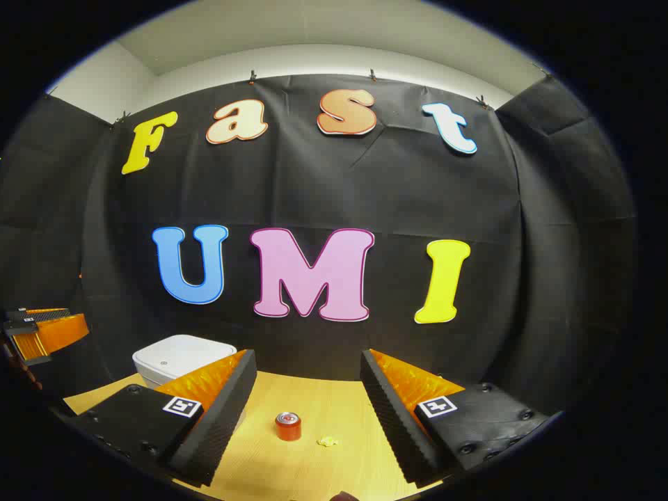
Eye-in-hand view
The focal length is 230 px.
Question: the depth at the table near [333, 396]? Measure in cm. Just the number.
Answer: 59.8

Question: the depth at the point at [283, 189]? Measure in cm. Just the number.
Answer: 68.7

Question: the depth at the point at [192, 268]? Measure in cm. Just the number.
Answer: 68.4

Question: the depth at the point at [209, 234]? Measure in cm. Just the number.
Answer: 68.6

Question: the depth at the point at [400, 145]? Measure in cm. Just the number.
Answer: 66.5

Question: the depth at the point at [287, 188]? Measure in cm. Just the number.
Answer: 68.6

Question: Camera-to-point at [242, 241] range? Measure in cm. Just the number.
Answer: 70.7

